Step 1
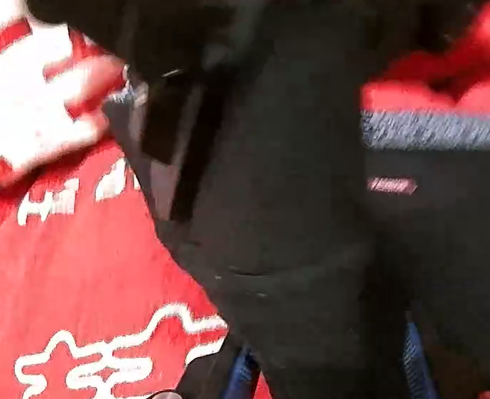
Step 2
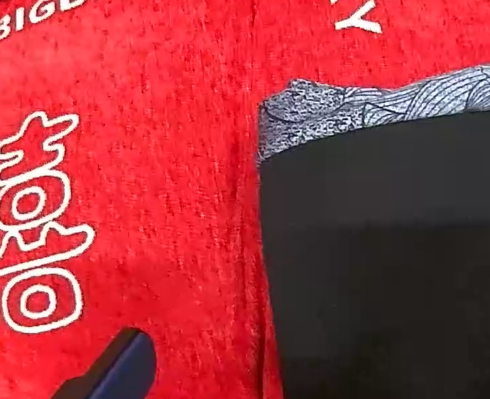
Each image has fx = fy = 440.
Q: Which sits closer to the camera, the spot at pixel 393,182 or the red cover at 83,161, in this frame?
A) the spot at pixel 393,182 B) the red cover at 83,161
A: A)
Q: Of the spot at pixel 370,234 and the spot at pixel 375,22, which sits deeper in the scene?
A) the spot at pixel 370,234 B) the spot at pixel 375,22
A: B)
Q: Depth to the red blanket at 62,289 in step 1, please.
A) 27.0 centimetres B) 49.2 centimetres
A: A)
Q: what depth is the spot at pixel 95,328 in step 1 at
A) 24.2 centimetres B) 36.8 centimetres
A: A)
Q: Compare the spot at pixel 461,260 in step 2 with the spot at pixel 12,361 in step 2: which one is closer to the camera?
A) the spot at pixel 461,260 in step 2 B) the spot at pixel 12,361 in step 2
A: A)
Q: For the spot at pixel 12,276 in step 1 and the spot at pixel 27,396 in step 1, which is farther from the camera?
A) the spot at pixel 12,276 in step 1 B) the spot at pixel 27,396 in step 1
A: A)
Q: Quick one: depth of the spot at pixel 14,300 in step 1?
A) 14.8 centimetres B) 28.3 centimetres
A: B)
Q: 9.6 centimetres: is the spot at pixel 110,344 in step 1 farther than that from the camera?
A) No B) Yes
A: B)
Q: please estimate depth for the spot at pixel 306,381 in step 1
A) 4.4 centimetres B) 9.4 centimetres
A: B)
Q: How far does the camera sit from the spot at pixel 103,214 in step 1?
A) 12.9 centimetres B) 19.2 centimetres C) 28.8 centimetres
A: C)
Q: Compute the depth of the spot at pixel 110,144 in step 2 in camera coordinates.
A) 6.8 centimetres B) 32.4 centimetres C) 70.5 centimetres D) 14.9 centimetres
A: B)
